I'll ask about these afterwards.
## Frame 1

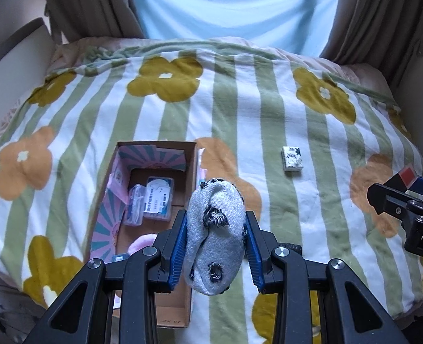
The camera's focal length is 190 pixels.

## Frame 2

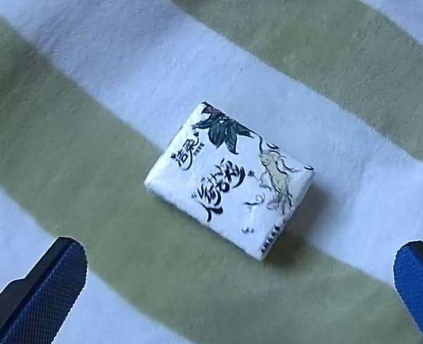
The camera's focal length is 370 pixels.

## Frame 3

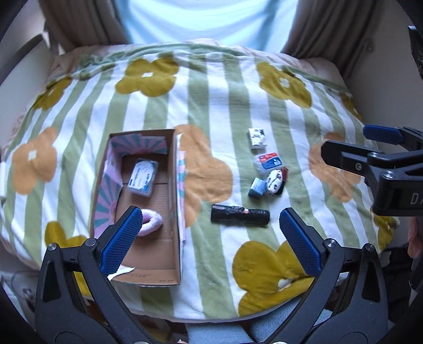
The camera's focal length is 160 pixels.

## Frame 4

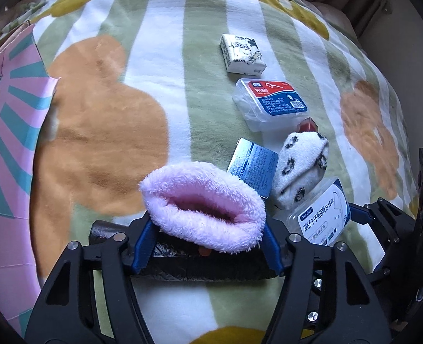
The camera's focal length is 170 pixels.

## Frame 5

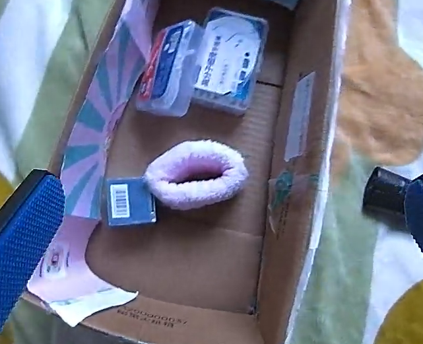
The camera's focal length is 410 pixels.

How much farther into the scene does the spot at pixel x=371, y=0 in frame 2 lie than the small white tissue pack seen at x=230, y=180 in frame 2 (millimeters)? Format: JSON {"result_mm": 36}
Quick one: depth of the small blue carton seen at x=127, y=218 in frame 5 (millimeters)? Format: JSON {"result_mm": 313}
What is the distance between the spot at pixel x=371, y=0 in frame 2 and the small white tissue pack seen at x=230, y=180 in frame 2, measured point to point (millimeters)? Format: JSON {"result_mm": 146}
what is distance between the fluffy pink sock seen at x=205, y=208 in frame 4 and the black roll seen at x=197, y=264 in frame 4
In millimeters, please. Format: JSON {"result_mm": 41}
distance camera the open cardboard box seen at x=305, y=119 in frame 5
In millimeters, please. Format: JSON {"result_mm": 291}
